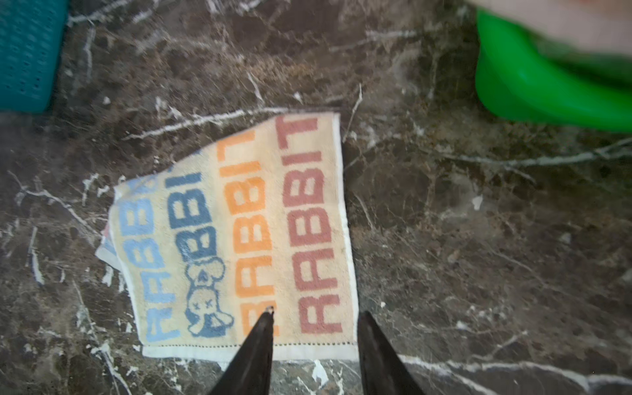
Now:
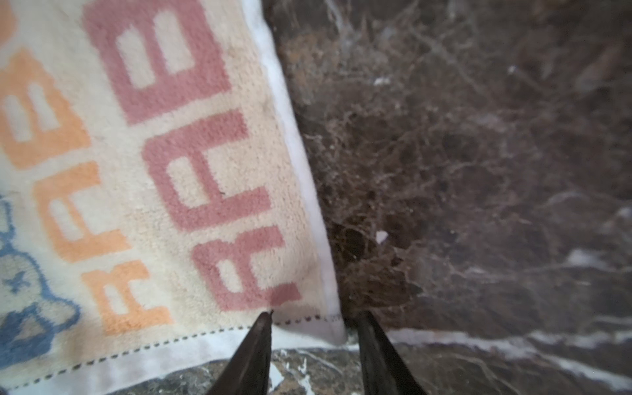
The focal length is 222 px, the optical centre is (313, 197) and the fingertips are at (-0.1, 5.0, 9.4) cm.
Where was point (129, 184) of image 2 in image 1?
[283, 267]
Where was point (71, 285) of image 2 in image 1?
[233, 308]
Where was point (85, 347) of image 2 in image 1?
[237, 337]
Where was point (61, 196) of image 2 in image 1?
[250, 266]
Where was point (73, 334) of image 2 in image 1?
[232, 330]
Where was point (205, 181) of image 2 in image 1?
[313, 272]
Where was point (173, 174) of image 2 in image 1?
[302, 267]
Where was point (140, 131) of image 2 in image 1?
[294, 249]
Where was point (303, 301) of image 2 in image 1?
[343, 333]
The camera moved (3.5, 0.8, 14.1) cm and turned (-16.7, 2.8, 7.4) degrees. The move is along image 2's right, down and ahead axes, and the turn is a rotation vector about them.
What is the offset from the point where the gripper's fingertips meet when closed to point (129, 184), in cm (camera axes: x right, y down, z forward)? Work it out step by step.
Match in image 1: (283, 267)
Lens distortion: small
With the camera's turn undone = (283, 267) rotated by (16.7, -2.8, -7.4) degrees = (278, 204)
Parallax in x = 278 - 129 = 149 px
Pixels from centre = 278 - 313 = -35 px
Depth = (focal length * move right - pixels from centre * move ahead) / parallax = (222 * 3.5 - (-35) * 14.1) / 149 = (777 - (-493.5)) / 149 = 1270.5 / 149 = 8.5 cm
Right of the camera = (x - centre x) * depth / focal length = (129 - 313) * 8.5 / 222 = -7.0 cm
Down from the camera = (y - centre y) * depth / focal length = (184 - 197) * 8.5 / 222 = -0.5 cm
Offset = (right, down, depth) - fingertips = (-7.0, -0.5, 8.5) - (-0.1, 5.0, 9.4) = (-6.9, -5.5, -0.9) cm
Would closing now pinch that exact spot? no
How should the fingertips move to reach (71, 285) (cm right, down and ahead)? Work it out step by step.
Match in image 1: (233, 308)
Lens distortion: small
With the camera's turn undone = (233, 308) rotated by (16.7, -2.8, -7.4) degrees = (239, 246)
Parallax in x = 239 - 71 = 168 px
Pixels from centre = 239 - 313 = -74 px
Depth = (focal length * move right - pixels from centre * move ahead) / parallax = (222 * 3.5 - (-74) * 14.1) / 168 = (777 - (-1043.4)) / 168 = 1820.4 / 168 = 10.8 cm
Right of the camera ~ -11.9 cm
Down from the camera ~ 4.0 cm
Offset = (right, down, depth) - fingertips = (-11.9, 4.0, 10.8) - (-0.1, 5.0, 9.4) = (-11.8, -1.0, 1.4) cm
Would closing now pinch that exact spot? no
